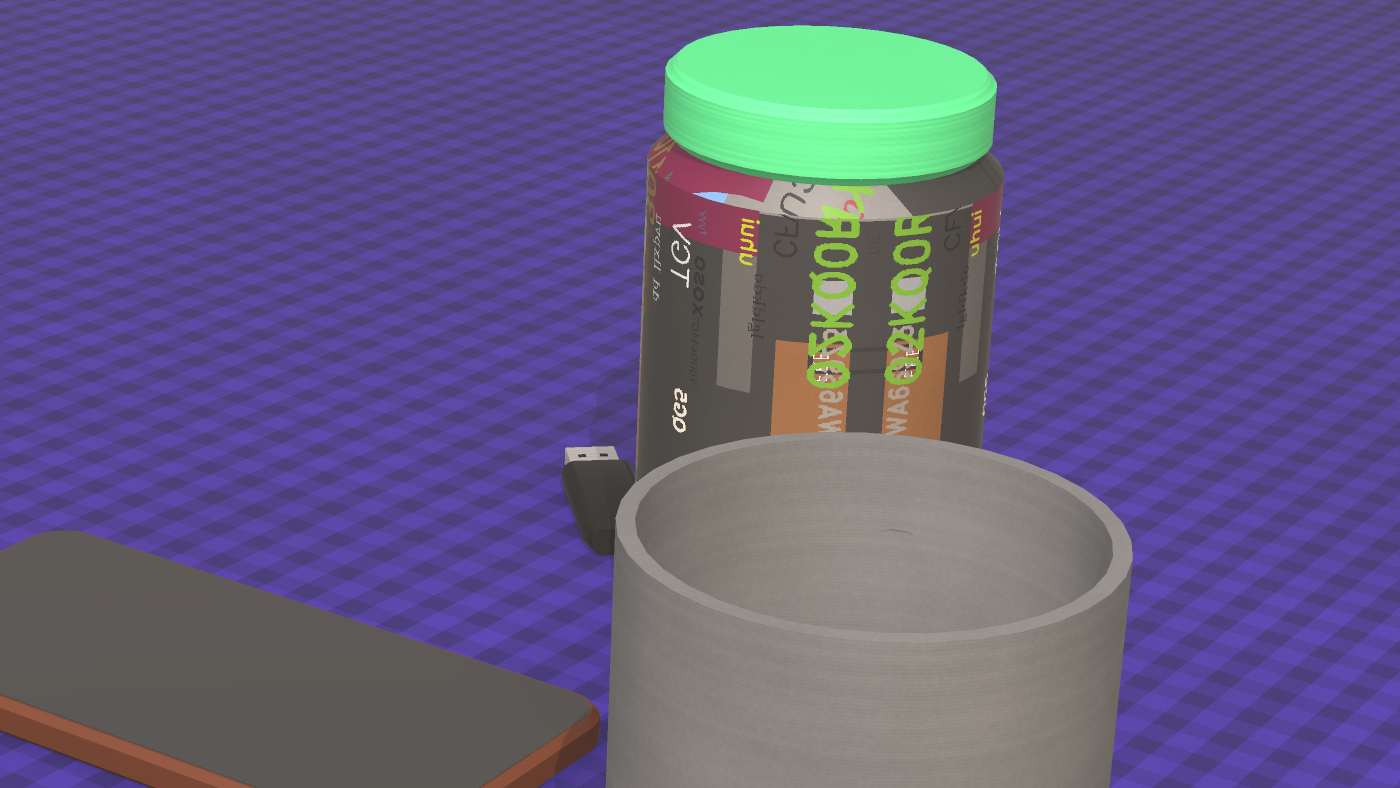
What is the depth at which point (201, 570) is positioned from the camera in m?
0.680

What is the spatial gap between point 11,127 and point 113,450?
275 millimetres

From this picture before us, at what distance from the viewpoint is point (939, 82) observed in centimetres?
60.9

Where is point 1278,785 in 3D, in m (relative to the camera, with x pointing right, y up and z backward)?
(0.116, -0.078, -0.627)

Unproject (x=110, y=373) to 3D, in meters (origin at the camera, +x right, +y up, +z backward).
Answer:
(-0.152, 0.005, -0.809)

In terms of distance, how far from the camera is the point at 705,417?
0.614 metres

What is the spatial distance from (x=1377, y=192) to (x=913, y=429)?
0.435m

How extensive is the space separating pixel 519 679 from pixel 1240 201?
42.5cm

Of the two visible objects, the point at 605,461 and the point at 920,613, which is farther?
the point at 605,461

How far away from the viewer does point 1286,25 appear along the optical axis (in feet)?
3.941

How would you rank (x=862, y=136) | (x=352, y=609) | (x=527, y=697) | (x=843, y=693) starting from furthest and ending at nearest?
(x=352, y=609)
(x=527, y=697)
(x=862, y=136)
(x=843, y=693)

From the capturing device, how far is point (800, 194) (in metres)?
0.594

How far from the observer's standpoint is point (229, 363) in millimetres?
819

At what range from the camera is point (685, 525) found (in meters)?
0.511

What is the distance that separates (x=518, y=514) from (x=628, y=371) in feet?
0.326

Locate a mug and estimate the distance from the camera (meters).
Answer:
(867,571), 0.529 meters

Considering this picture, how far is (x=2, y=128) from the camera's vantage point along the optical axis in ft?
3.295

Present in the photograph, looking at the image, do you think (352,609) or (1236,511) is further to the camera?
(1236,511)
